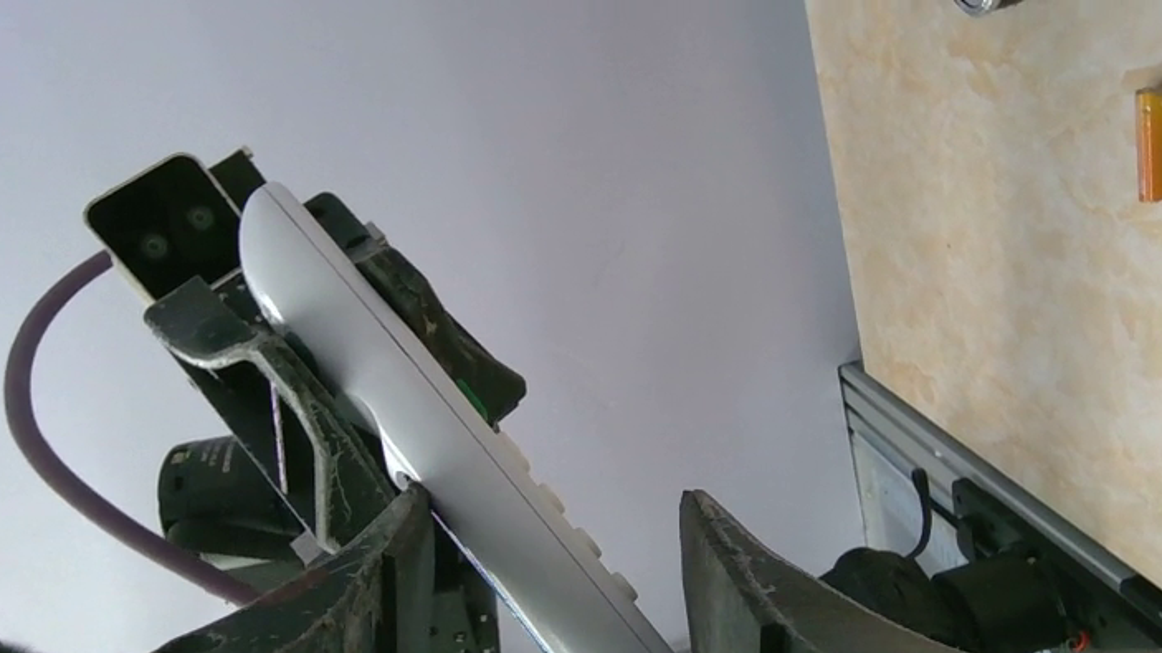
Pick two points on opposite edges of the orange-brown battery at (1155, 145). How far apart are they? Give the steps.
Actual size ≈ 4.2 cm
Edges: (1153, 88), (1157, 201)
Size in the image = sqrt((1157 - 1153)^2 + (201 - 88)^2) = 113 px
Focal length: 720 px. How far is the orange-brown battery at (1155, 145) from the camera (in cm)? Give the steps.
Distance = focal length * actual size / size in the image = 720 * 4.2 / 113 = 26.8 cm
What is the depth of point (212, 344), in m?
0.20
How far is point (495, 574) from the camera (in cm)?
13.3
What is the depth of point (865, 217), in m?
0.56
